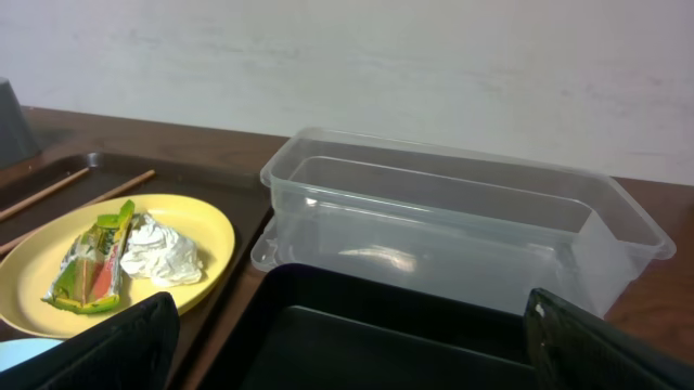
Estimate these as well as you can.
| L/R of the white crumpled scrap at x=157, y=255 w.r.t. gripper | Left. |
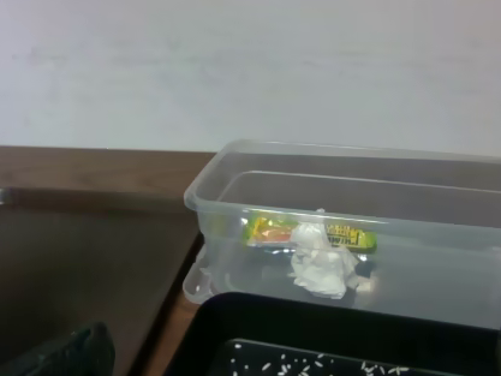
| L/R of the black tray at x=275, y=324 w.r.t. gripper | Left. |
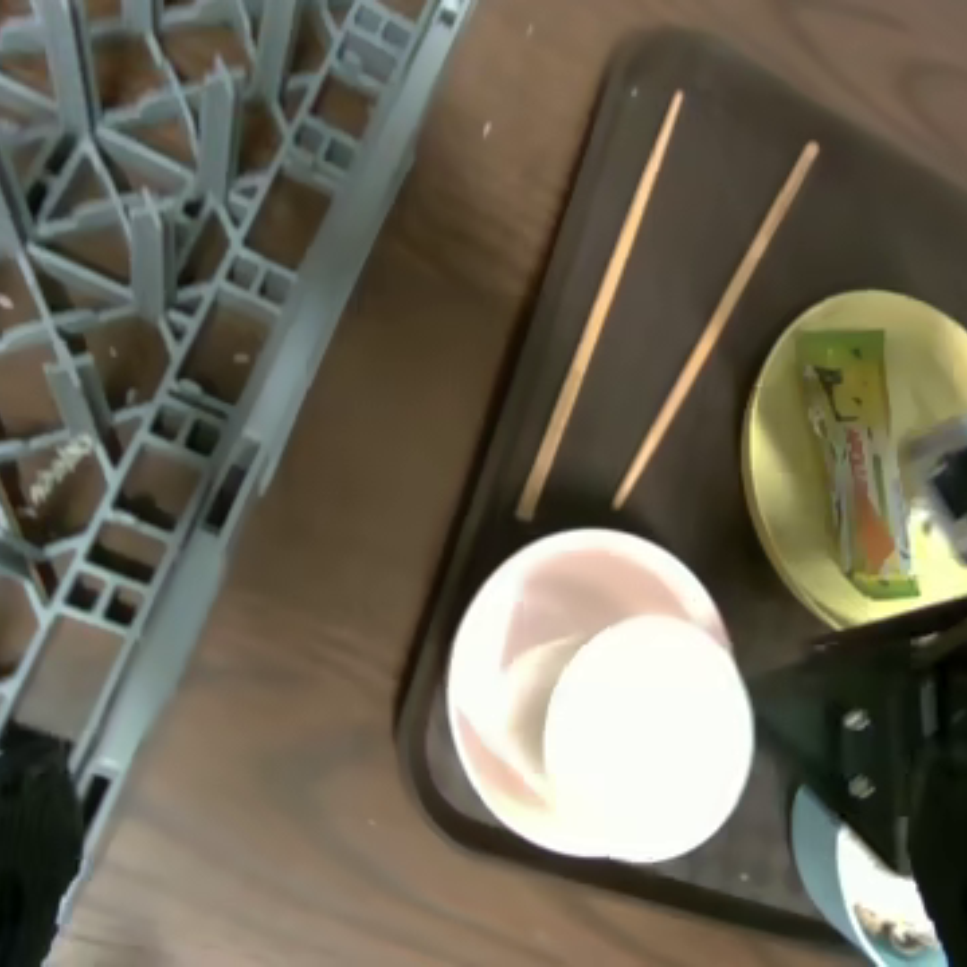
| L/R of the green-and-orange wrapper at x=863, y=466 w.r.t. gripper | Right. |
